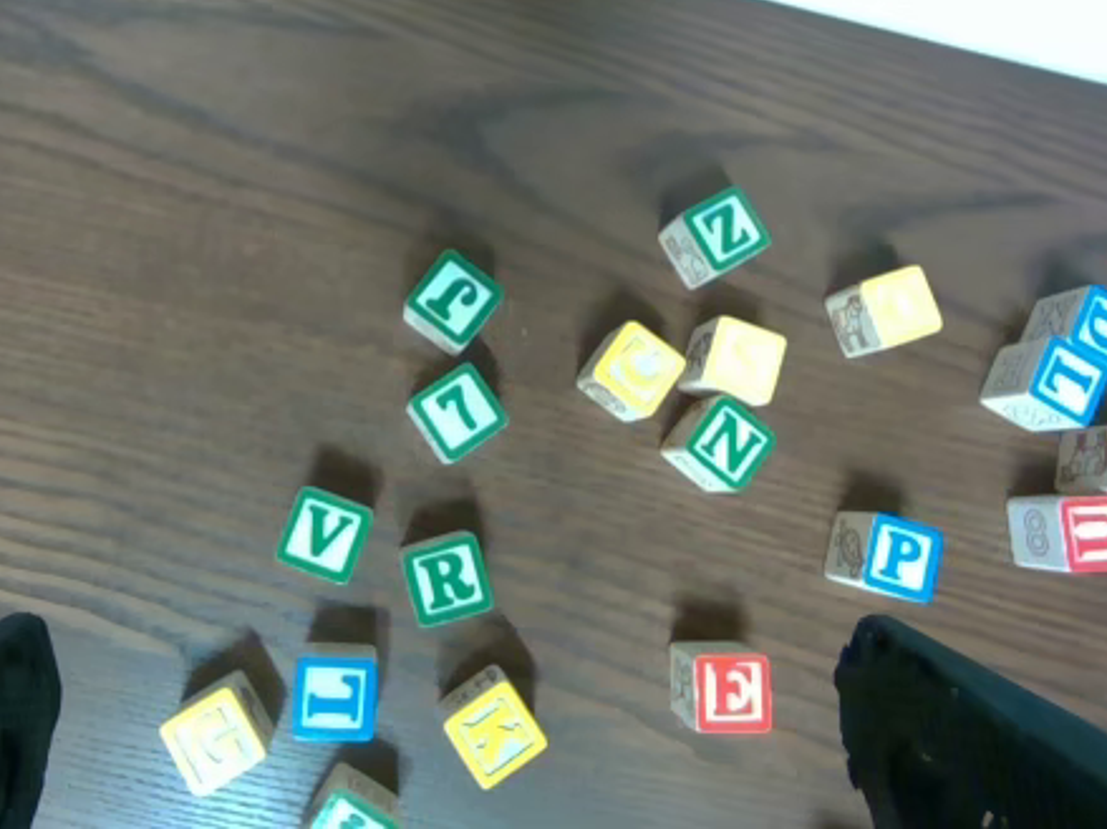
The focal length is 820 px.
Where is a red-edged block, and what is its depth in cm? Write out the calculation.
Location: (1098, 535)
Edge pixels: (1098, 497), (1098, 570)
Size in the image = 570 - 497 = 73 px
Physical size: about 3.0 cm
Distance from the camera = focal length * physical size / size in the image = 820 * 3.0 / 73 = 33.7 cm
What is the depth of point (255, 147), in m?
0.370
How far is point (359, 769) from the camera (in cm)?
33.5
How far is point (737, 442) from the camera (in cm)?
33.5
